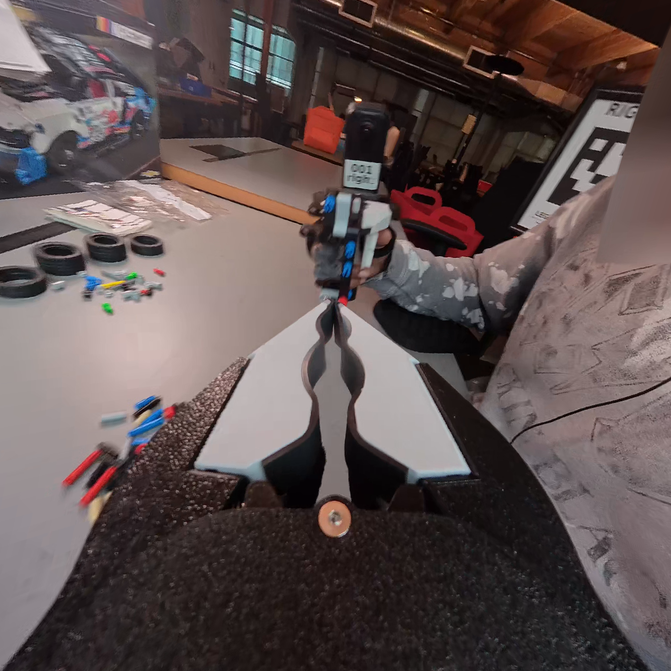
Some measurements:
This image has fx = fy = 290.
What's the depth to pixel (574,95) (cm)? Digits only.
448.2

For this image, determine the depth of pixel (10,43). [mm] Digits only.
313

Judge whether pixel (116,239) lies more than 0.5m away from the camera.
nope

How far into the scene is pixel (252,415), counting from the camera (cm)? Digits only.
7.6

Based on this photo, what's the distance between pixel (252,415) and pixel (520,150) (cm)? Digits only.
657.9

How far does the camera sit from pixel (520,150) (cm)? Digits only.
487.2

